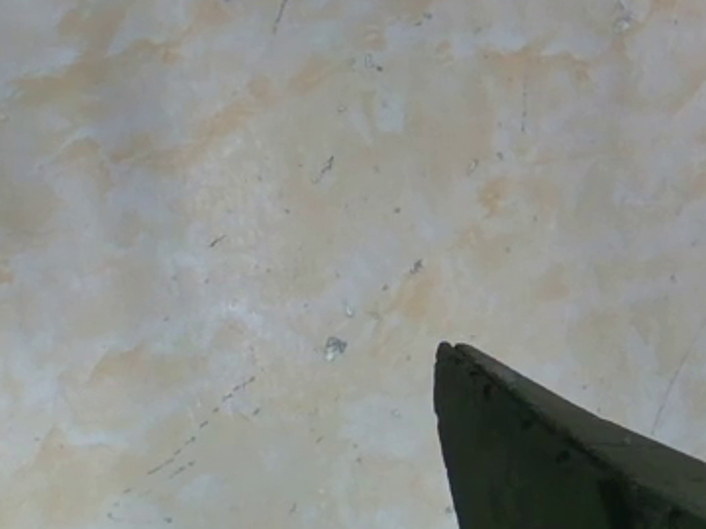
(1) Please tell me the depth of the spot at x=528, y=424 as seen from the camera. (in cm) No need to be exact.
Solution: It's 11 centimeters away.
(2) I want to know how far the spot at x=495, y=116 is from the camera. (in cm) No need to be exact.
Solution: It's about 33 centimeters away.
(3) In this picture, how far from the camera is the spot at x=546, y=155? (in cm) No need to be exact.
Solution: Looks like 34 centimeters.
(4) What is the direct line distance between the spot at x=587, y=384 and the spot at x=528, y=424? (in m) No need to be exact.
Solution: It's about 0.27 meters.
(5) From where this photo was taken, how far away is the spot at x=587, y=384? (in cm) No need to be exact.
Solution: I'd say 38 centimeters.
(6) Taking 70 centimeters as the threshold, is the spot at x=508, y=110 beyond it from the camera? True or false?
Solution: False.
